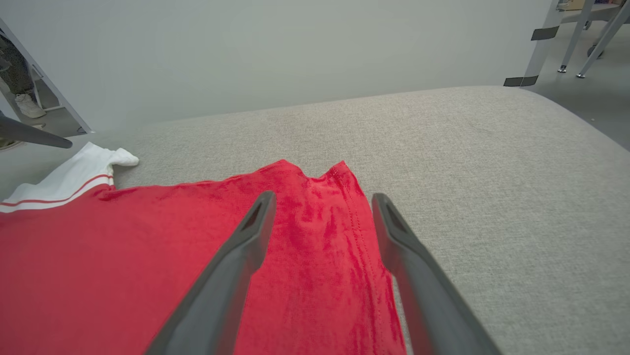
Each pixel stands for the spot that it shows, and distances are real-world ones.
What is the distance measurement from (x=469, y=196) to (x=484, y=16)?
0.434 metres

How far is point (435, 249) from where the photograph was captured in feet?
0.553

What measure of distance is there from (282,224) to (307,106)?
0.249 meters

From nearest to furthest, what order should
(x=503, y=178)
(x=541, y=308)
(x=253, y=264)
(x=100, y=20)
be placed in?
1. (x=253, y=264)
2. (x=541, y=308)
3. (x=503, y=178)
4. (x=100, y=20)

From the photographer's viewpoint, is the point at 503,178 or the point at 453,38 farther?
the point at 453,38

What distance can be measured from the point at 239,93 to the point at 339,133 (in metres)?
0.406

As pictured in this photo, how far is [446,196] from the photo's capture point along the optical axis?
0.201 metres

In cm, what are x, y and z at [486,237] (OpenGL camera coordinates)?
(12.3, -4.3, -17.0)

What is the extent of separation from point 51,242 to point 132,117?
599 millimetres

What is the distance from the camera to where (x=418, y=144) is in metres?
0.258

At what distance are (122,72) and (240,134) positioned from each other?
51.8 centimetres

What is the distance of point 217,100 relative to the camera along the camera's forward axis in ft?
2.037

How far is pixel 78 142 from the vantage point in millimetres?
392

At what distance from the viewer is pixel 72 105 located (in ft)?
2.242

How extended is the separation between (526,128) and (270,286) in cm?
31.5

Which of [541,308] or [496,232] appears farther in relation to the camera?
[496,232]

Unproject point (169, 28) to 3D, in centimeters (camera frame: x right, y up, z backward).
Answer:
(-31.4, 32.2, -51.1)

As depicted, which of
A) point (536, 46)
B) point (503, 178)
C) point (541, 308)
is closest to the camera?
point (541, 308)

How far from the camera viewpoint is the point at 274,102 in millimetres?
606

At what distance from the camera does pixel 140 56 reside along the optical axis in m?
0.561

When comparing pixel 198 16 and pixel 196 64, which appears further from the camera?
pixel 196 64

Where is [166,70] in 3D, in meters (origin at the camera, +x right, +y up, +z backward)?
(-0.360, 0.259, -0.580)

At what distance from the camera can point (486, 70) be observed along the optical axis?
0.497 m
